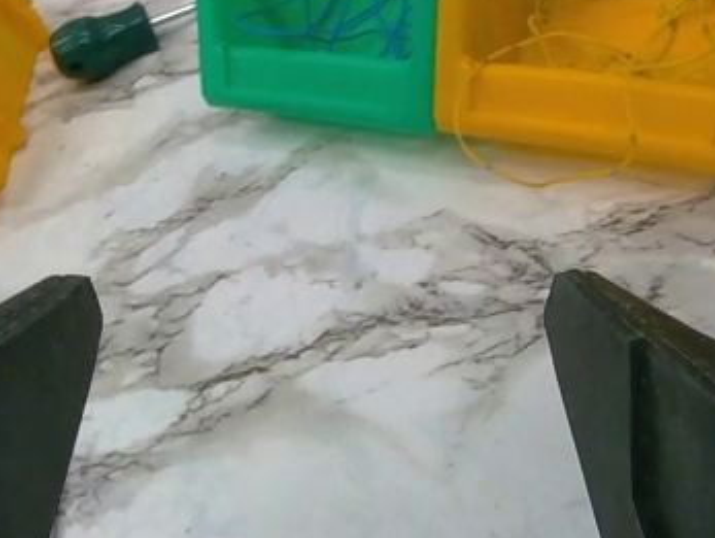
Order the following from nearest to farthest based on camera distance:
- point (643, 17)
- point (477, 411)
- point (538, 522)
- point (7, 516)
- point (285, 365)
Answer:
point (7, 516)
point (538, 522)
point (477, 411)
point (285, 365)
point (643, 17)

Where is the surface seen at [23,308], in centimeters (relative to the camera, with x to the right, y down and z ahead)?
(-5.1, 0.6, 12.3)

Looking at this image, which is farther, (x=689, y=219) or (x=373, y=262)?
(x=373, y=262)

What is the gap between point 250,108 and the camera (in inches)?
14.31

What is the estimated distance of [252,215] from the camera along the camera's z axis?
1.209ft

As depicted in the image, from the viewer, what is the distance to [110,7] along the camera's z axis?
50.6 cm

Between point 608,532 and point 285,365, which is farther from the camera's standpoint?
point 285,365

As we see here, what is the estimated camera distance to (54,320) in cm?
12.8

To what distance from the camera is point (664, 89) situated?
10.84 inches

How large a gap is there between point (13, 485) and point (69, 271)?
288mm

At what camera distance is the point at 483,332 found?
0.300m

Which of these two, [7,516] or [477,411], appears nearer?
[7,516]

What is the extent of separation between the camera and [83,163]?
42.9cm

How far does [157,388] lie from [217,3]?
0.171 meters

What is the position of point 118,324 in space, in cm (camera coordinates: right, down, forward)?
(-10.6, 2.4, 36.0)

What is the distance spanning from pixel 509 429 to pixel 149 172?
8.96 inches

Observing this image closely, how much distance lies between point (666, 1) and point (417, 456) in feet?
0.743

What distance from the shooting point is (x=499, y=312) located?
303mm

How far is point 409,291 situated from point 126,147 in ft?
0.625

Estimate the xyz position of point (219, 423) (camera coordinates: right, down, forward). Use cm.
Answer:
(-5.3, 5.9, 31.7)

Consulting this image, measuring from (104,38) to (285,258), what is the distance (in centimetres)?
19.3

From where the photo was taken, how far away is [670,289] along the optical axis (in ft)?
0.936

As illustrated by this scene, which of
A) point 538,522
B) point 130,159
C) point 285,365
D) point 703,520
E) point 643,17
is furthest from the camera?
point 130,159
